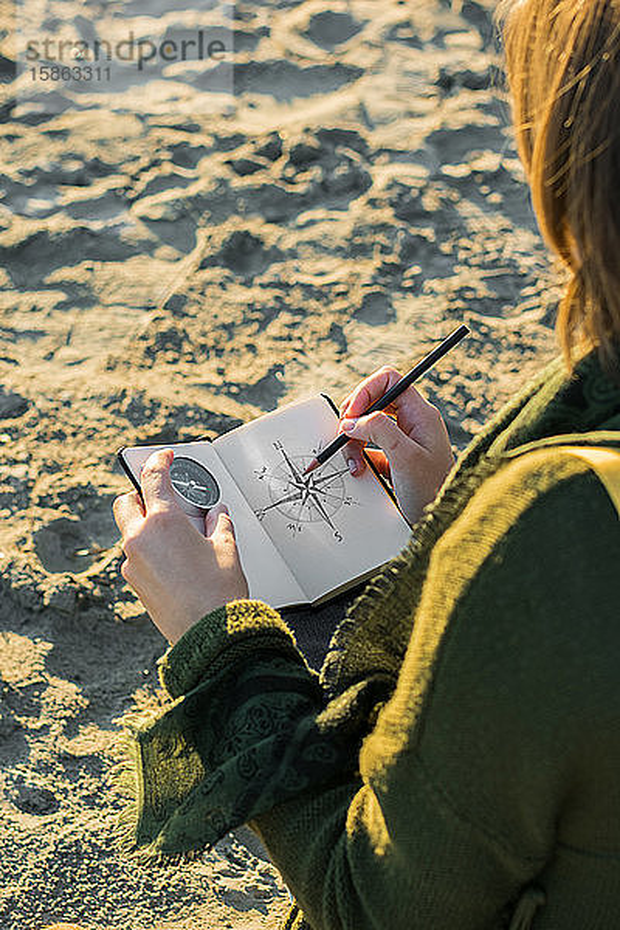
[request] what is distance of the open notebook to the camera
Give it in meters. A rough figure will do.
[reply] approximately 1.11 m
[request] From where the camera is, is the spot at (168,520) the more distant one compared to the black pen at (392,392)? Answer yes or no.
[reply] no
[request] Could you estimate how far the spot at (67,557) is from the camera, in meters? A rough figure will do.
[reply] approximately 1.36 m
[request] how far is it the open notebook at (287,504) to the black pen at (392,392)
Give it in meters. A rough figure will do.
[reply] approximately 0.10 m
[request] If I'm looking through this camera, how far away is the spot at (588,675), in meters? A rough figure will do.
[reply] approximately 0.71 m
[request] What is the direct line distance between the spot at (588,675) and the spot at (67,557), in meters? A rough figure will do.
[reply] approximately 0.72 m
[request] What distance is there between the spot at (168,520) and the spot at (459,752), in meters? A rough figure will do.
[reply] approximately 0.26 m
